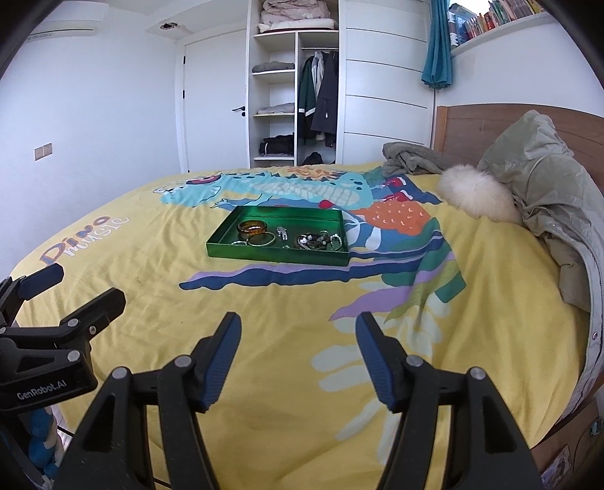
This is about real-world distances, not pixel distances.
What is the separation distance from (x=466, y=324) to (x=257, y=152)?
1990 millimetres

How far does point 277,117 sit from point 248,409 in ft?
7.624

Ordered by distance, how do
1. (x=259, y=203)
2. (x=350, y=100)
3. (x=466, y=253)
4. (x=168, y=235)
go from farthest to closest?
(x=350, y=100), (x=259, y=203), (x=168, y=235), (x=466, y=253)

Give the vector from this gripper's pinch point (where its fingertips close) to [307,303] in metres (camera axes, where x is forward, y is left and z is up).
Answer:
(0.244, -0.012, -0.044)

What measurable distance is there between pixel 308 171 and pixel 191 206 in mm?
689

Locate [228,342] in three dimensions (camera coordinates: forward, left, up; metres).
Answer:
(0.094, 0.031, -0.039)

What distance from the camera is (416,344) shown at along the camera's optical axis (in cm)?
27.7

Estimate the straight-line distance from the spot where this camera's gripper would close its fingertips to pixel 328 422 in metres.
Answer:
0.171

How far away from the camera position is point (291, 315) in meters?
0.348

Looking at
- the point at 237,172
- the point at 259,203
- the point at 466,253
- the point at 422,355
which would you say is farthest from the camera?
the point at 237,172

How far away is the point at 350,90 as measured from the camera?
1346 mm

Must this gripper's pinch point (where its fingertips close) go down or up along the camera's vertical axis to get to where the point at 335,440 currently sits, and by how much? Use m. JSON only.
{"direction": "down", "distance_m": 0.164}

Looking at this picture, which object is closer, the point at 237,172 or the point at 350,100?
the point at 237,172

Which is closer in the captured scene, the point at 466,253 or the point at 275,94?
the point at 466,253

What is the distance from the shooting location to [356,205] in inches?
28.49

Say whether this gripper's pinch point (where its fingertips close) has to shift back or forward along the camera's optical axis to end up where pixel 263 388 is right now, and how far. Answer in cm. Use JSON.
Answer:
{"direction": "forward", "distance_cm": 11.4}

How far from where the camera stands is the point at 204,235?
565mm

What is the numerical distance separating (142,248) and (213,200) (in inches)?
13.67

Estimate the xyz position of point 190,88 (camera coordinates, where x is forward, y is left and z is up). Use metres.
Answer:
(1.929, 1.239, 1.892)

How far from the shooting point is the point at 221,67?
69.96 inches

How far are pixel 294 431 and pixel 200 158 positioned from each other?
9.209 feet

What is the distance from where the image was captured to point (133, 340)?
284 millimetres

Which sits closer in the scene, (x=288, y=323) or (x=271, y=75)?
(x=288, y=323)

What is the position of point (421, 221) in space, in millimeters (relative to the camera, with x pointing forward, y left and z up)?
(520, -308, 81)

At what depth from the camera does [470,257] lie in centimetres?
31.3

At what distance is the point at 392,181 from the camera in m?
0.869

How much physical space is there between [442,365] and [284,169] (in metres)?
1.205
